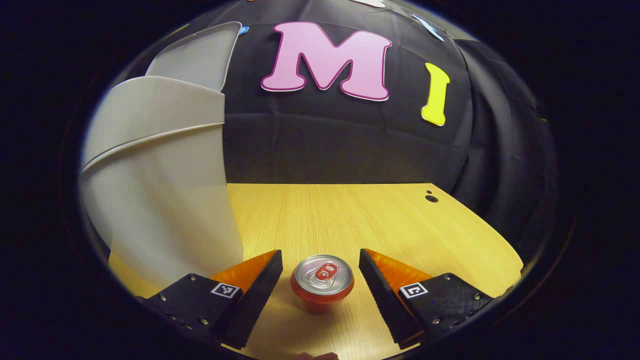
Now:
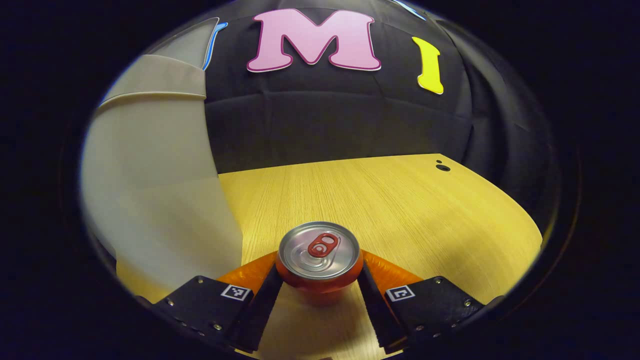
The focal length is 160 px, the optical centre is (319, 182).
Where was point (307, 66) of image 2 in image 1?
[319, 91]
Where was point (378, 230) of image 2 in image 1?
hidden
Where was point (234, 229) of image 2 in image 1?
[238, 245]
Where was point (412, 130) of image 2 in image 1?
[407, 160]
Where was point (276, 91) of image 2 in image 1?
[286, 114]
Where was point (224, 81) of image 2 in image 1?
[237, 95]
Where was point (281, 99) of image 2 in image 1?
[290, 121]
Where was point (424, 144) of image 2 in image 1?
[417, 173]
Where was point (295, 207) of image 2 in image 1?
[291, 227]
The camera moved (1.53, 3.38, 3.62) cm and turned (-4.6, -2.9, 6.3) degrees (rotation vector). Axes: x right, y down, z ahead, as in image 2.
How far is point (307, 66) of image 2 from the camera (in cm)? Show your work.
Match in image 1: (319, 91)
Lens distortion: too large to triangulate
Depth by eye ~ 30.1 cm
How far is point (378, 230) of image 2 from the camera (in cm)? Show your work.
Match in image 1: hidden, so can't triangulate
Depth by eye ~ 24.0 cm
